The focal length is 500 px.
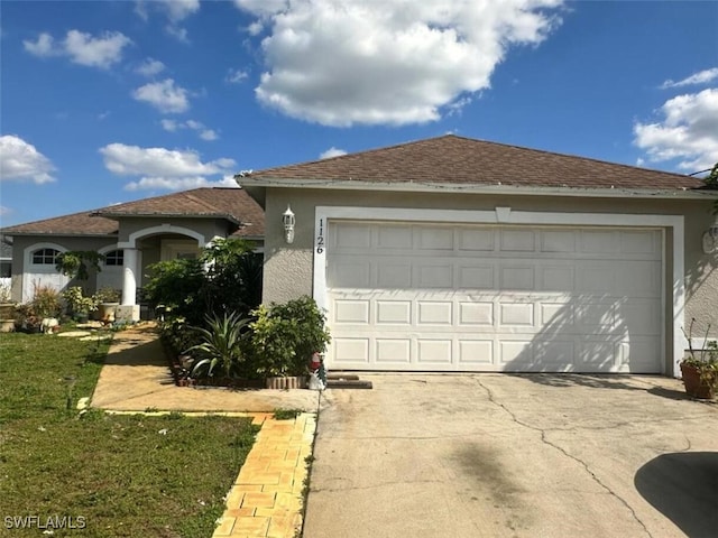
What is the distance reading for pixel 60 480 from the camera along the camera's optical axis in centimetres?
376

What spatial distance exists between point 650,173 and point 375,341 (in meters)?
5.63

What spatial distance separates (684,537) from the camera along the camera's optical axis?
10.4 feet

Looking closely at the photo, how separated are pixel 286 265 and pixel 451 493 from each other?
4.64 metres

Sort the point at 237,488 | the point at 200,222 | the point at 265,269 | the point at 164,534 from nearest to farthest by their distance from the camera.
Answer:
the point at 164,534
the point at 237,488
the point at 265,269
the point at 200,222

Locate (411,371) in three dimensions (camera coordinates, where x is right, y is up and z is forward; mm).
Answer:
(825, -1623, 7891)

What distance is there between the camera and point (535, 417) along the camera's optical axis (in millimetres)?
5672

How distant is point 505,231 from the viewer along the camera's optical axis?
8070 millimetres

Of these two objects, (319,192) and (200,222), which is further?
(200,222)

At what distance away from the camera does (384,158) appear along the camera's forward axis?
29.0 feet

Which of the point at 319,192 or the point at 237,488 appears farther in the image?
the point at 319,192

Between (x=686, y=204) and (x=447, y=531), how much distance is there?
7.25m

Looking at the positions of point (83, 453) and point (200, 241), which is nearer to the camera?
point (83, 453)

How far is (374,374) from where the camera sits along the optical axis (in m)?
7.76

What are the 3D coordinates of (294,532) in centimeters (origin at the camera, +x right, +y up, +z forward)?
(-41, -166, 314)

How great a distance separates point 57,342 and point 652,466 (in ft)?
37.6

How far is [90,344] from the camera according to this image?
1076 centimetres

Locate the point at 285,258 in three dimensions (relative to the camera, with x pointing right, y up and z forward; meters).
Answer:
(-1.12, 0.16, 7.62)

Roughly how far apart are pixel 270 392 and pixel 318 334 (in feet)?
3.32

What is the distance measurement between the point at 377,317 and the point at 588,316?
3396 millimetres

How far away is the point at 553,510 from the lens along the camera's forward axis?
3.48 m

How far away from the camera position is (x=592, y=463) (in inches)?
170

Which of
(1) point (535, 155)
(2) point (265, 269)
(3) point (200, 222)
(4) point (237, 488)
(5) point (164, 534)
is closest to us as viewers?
(5) point (164, 534)
